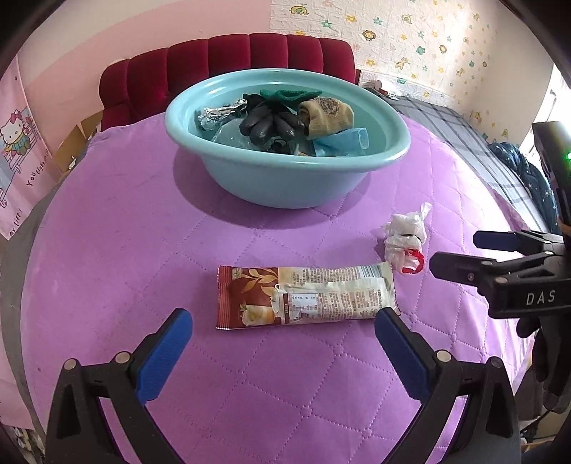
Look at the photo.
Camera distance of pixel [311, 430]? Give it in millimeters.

127 mm.

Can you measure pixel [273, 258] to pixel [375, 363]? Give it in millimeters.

134 mm.

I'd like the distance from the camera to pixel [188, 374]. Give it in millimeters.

142 mm.

